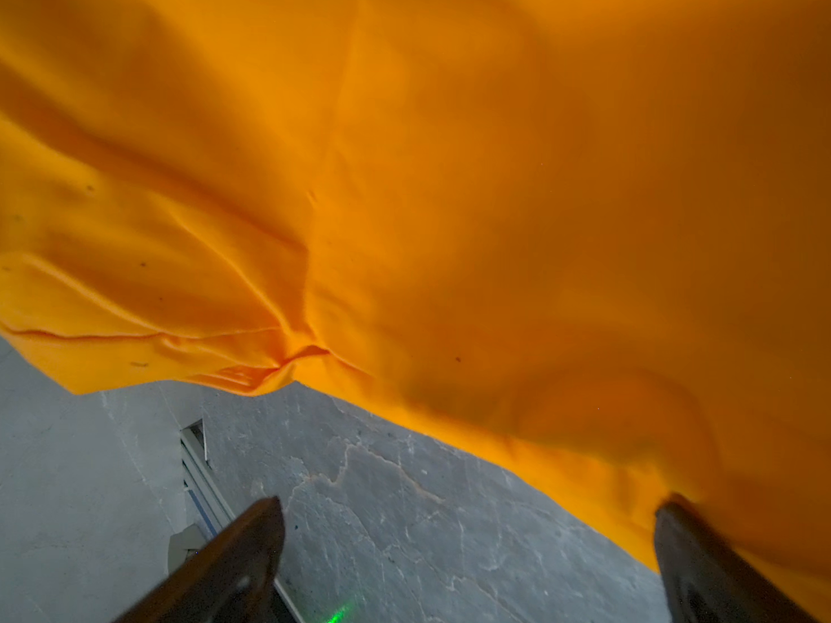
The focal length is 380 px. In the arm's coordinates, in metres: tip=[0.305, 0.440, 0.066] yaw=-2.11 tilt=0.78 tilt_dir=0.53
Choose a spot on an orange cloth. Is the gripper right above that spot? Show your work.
Orange cloth: at (625, 218)
Where the gripper would land: (560, 440)
Error right in the image ≈ 0.026 m
Error up in the image ≈ 0.069 m
Image right, in the arm's axes = (cos(yaw), sin(yaw)) = (cos(-2.11), sin(-2.11)) = (-0.513, -0.858)
Image up, in the arm's axes = (-sin(yaw), cos(yaw)) = (0.858, -0.513)
Move = error right × image right + error up × image up = 0.026 × (-0.513, -0.858) + 0.069 × (0.858, -0.513) = (0.046, -0.058) m
Target = tip + move = (0.305, 0.440) + (0.046, -0.058) = (0.351, 0.382) m
Distance to move = √(0.046² + (-0.058)²) = 0.074 m
Lined up (within 0.02 m)? 0.074 ≥ 0.02, so no
